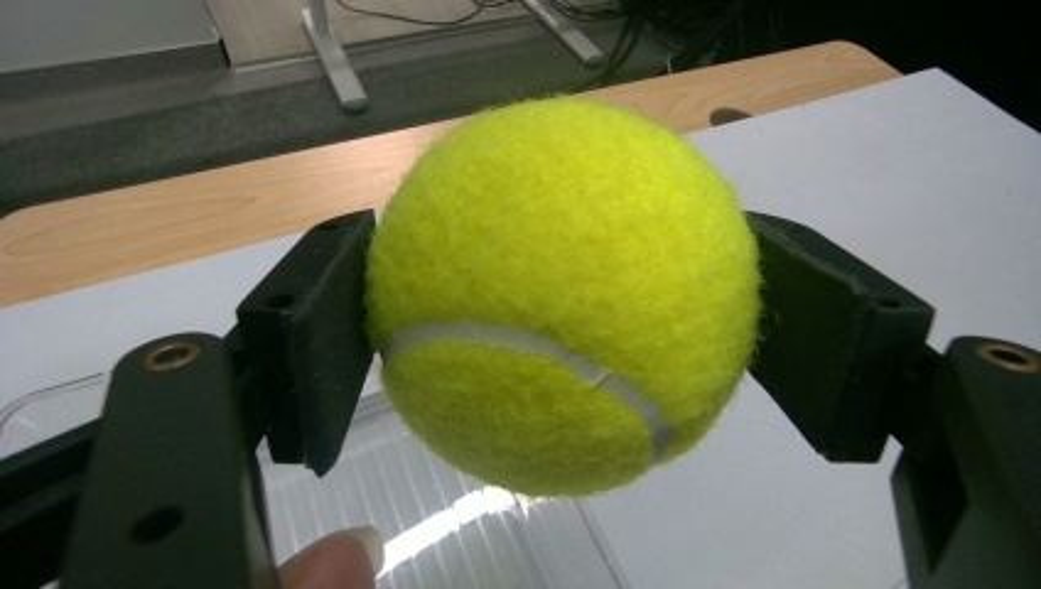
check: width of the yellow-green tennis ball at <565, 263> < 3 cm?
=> no
